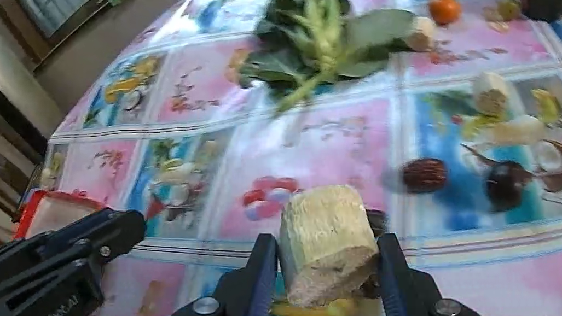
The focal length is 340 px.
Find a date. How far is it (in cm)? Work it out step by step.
Location: (424, 175)
Opposite edges: (400, 176), (447, 174)
Apparent size = √((447 − 400)² + (176 − 174)²) = 47 px
Physical size ≈ 2.7 cm
Depth = focal length × physical size / apparent size = 340 × 2.7 / 47 = 19.5 cm
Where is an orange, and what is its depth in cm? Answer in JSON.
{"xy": [445, 10], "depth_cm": 27.8}
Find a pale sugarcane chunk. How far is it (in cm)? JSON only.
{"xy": [329, 240], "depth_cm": 10.2}
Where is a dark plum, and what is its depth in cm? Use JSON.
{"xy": [504, 182], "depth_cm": 15.6}
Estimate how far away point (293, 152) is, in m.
0.251
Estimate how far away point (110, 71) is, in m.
0.413
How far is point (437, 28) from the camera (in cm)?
28.9
